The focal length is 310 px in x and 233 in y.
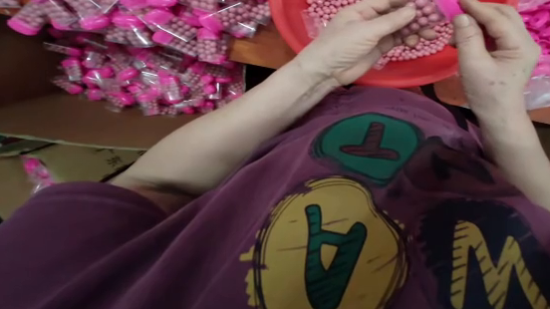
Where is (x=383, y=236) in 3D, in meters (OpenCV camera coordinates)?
(0.060, 0.058, 0.184)

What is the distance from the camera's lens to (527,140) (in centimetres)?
24.2

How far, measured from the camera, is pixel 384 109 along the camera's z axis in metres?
0.266

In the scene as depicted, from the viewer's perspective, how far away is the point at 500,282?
0.520 feet

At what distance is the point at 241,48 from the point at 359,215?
444 millimetres

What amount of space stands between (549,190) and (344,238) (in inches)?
8.57

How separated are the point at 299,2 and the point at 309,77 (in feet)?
0.855

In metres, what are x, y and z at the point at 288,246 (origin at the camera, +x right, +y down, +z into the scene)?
(0.008, 0.052, 0.163)

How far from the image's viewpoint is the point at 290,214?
171 millimetres

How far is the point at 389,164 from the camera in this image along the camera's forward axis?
0.209m

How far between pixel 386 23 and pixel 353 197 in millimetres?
189

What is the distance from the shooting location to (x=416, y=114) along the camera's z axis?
0.855ft

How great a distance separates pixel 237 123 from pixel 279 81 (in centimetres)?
6.2

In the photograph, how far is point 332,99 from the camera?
354 mm

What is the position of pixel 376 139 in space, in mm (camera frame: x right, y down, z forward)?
(71, -13, 219)

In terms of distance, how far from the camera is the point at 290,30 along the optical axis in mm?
388

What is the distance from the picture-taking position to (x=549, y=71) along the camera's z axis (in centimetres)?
43.7
